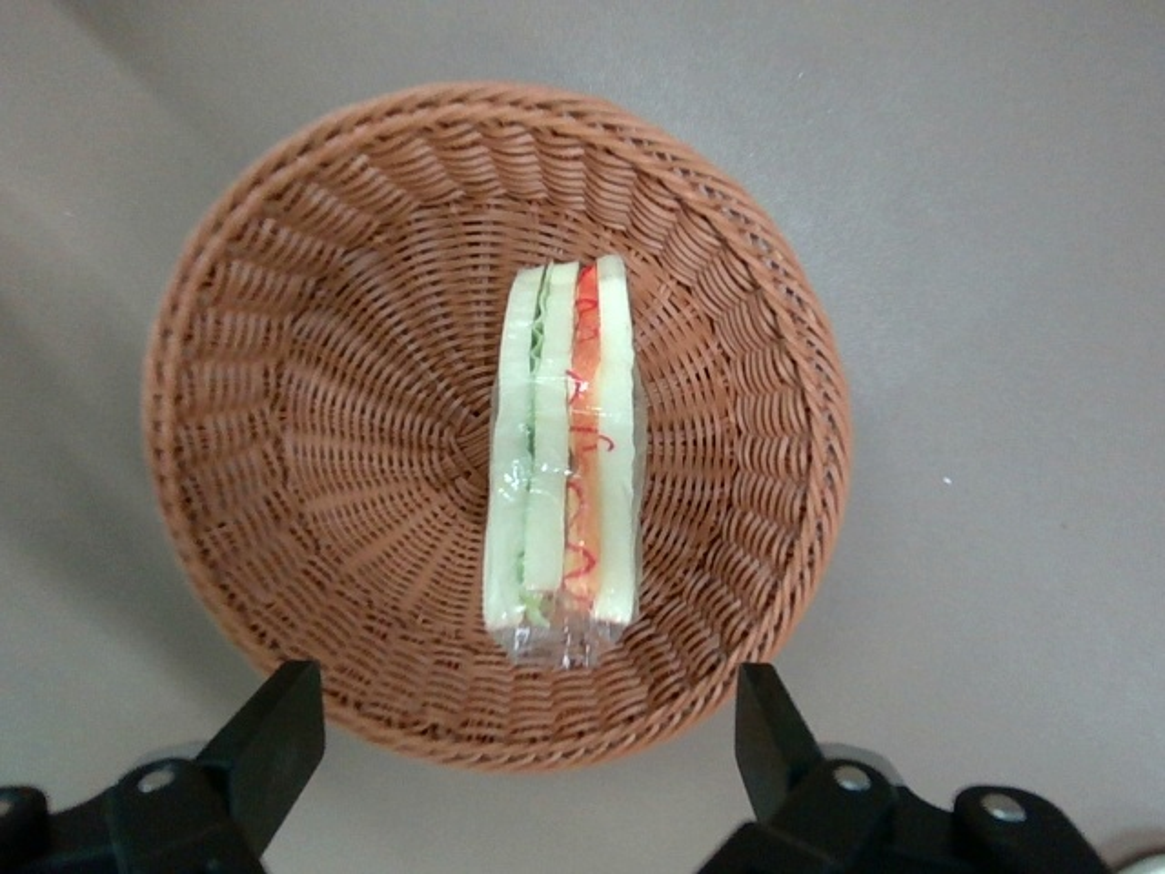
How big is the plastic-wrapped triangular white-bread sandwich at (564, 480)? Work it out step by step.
Actual size ≈ 15.1 cm
Edge pixels: (558, 665), (572, 265)
Size in pixels = √((572 - 558)² + (665 - 265)²) = 400 px
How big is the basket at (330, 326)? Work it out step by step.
Actual size ≈ 28.7 cm
Edge pixels: (397, 93), (597, 759)
Size in pixels = √((597 - 397)² + (759 - 93)²) = 695 px
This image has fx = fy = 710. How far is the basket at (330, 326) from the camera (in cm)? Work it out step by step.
Depth = focal length · actual size / size in pixels = 710 · 28.7 / 695 = 29.3 cm
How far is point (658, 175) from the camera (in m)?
0.254
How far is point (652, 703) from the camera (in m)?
0.318
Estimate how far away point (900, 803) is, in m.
0.101
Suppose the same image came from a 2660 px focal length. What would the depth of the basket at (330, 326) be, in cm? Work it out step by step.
Depth = focal length · actual size / size in pixels = 2660 · 28.7 / 695 = 109.8 cm
